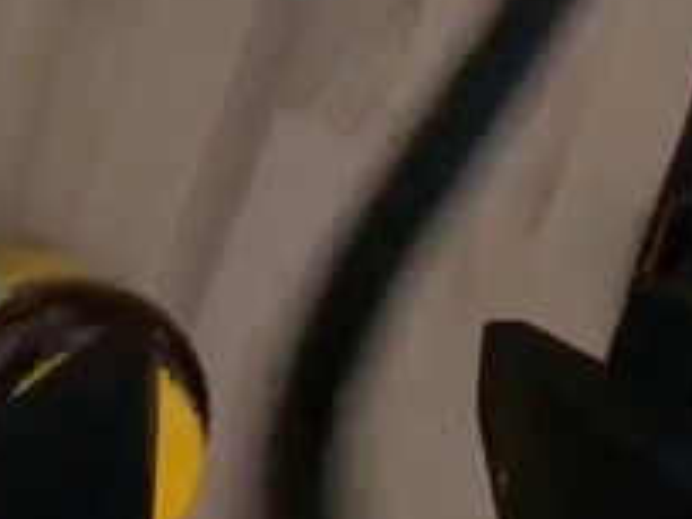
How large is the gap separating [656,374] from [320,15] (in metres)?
0.23

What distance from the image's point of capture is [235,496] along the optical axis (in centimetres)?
46.4

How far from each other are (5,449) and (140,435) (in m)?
0.02

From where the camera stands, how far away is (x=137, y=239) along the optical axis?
38.5cm

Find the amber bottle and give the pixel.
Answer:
(25, 351)

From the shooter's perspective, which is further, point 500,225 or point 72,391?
point 500,225

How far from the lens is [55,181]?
370 millimetres

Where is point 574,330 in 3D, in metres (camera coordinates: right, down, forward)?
(0.104, 0.032, 0.528)

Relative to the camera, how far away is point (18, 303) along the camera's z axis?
0.27 metres

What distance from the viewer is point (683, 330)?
1.675 feet

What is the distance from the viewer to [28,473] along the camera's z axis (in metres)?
0.07

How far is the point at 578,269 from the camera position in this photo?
1.721ft

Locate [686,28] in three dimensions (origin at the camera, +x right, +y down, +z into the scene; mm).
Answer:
(160, -110, 535)

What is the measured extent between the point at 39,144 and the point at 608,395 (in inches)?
12.10

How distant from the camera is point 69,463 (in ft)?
0.24

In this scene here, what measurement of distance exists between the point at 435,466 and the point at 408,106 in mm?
161
